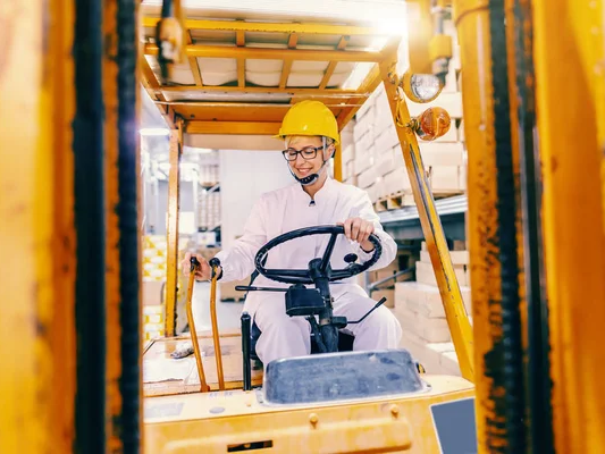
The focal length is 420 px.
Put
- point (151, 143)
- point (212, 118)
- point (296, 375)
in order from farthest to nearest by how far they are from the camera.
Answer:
point (151, 143)
point (212, 118)
point (296, 375)

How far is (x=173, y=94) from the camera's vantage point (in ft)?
9.15

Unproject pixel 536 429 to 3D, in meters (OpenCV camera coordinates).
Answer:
(0.41, 0.36, 0.74)

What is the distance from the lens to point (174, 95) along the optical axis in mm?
2811

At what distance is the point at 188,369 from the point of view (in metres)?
2.32

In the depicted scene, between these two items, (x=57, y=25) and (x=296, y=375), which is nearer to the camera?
(x=57, y=25)

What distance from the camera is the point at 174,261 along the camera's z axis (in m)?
3.03

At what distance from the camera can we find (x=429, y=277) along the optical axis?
3954 millimetres

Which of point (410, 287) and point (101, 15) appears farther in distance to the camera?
point (410, 287)

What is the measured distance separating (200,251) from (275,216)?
6794 mm

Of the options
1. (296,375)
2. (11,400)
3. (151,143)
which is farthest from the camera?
(151,143)

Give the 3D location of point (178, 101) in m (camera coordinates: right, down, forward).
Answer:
(-0.85, -0.86, 2.88)

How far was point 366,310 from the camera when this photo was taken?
7.00ft

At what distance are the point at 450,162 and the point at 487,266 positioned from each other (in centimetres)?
321

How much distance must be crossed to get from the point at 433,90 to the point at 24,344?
4.62ft

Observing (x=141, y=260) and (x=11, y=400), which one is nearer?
(x=11, y=400)

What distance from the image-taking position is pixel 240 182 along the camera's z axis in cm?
676

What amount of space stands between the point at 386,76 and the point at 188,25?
3.37 feet

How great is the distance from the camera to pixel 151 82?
2.52 meters

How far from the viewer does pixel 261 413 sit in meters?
1.21

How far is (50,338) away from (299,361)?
2.91 ft

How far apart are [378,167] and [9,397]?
4.19 m

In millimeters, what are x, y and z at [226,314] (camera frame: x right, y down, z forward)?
(-1181, 1365, 6518)
